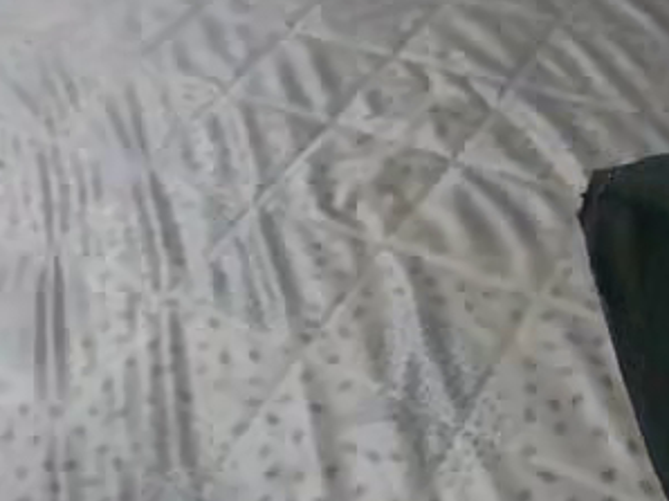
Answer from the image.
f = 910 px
Looking at this photo, is point (153, 479) or point (602, 50) farther from where the picture was taken?
Point (602, 50)
For the log: distance between point (573, 497) and point (602, 50)?
About 37.9 cm
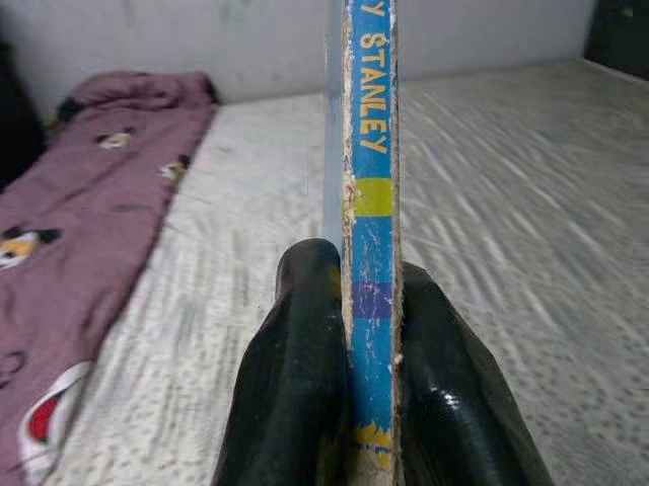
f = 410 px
Looking at this photo, is point (254, 150) or point (424, 248) farther from where the picture was taken?
Point (254, 150)
For the log: distance between point (372, 424) and point (254, 150)?
About 103.6 cm
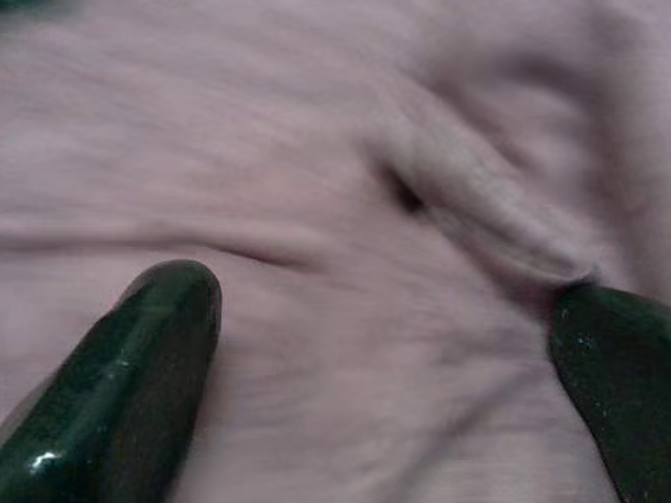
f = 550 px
Looking at this photo, is point (556, 288) or point (646, 368) farther from where the picture was taken?
Point (556, 288)
For the log: distance between point (212, 319) and point (646, 368)?
About 6.7 cm
